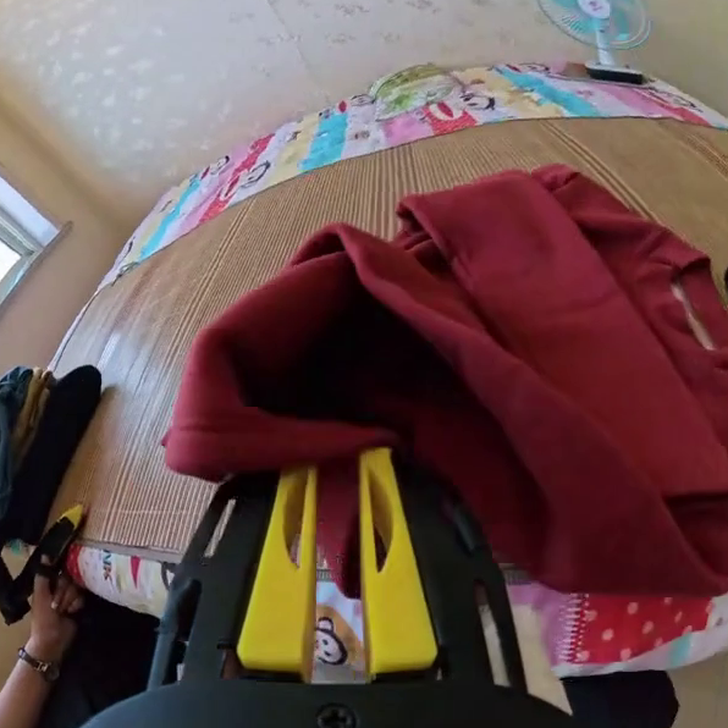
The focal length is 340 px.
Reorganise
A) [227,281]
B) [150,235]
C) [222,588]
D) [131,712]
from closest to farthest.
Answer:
[131,712] < [222,588] < [227,281] < [150,235]

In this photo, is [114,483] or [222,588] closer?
[222,588]

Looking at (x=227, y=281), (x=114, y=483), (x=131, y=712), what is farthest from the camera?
(x=227, y=281)

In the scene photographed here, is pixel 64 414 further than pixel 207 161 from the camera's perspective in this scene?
No

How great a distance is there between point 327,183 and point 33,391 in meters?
0.687

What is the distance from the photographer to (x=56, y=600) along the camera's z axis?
0.957 feet

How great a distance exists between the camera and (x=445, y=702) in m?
0.035

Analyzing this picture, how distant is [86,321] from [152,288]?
1.326ft

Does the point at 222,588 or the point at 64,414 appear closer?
the point at 222,588

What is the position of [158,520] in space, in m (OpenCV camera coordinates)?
(-0.229, 0.161, 0.306)

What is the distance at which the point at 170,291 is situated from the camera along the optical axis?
668 mm

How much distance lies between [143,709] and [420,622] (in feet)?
0.182

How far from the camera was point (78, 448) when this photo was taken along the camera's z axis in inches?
19.00

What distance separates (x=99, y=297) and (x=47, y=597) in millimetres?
987

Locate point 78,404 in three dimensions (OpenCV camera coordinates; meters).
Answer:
(-0.527, 0.042, 0.503)

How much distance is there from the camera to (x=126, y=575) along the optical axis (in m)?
0.276

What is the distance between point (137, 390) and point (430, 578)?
1.888 ft

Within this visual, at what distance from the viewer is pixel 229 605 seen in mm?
55

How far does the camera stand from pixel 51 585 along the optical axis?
30.0cm

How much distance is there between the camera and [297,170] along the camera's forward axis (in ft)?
2.696

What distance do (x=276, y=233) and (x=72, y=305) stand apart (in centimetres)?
140.4

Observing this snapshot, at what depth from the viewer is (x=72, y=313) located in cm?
129.8

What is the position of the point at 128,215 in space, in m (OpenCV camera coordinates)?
(-1.223, -0.887, 1.558)
